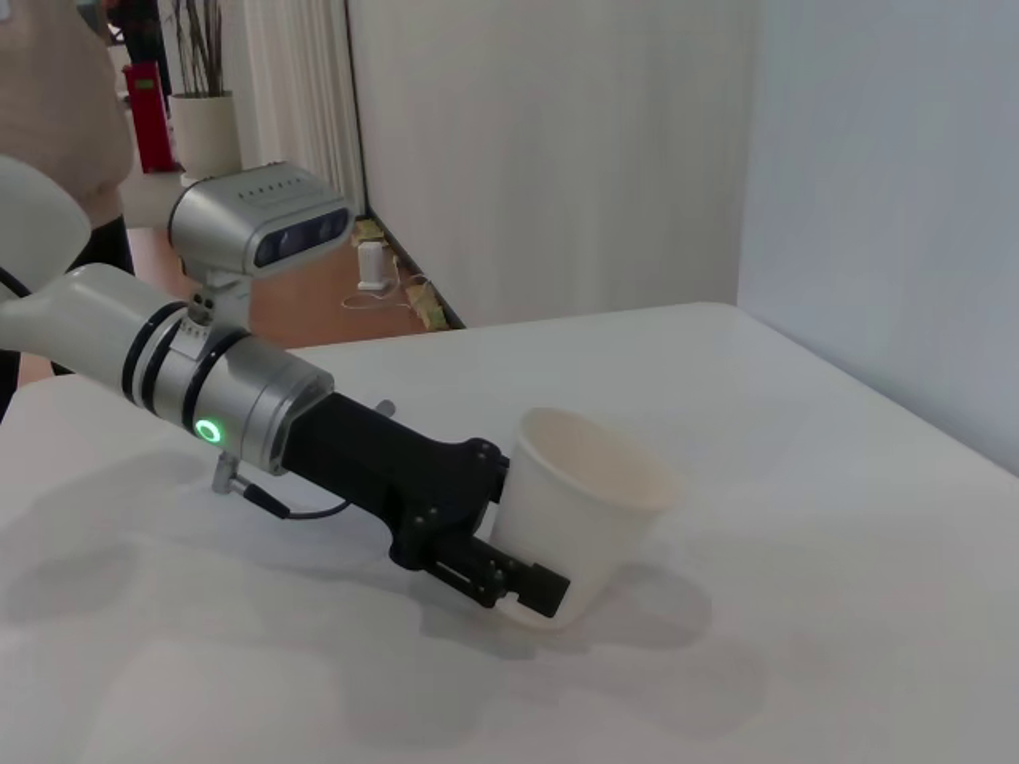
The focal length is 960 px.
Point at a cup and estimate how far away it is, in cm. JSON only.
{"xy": [585, 494], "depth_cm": 37.9}
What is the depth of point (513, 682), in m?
0.39
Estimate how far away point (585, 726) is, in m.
0.37
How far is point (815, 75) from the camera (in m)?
0.69
